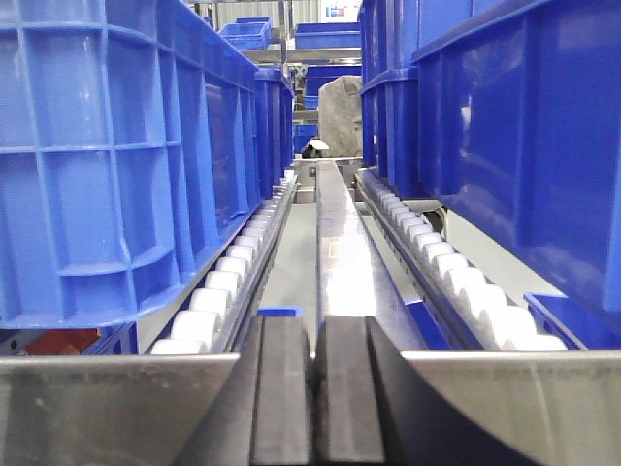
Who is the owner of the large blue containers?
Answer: The photo cannot show that.
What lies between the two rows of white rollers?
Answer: A long metal rail.
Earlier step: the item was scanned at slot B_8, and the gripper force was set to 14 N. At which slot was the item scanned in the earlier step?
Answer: Slot B_8.
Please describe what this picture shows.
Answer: A dark gripper points along a metal rack with two rows of white rollers, with large blue plastic bins on both sides.
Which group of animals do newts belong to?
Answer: Newts are amphibians.
Distance to the surface at column 221, row 223 exceeds distance to the ribbed bin wall at pixel column 117, row 156 by how much? I need it in centimeters. Reply in plain English.
Answer: Around 18.3cm, I think.
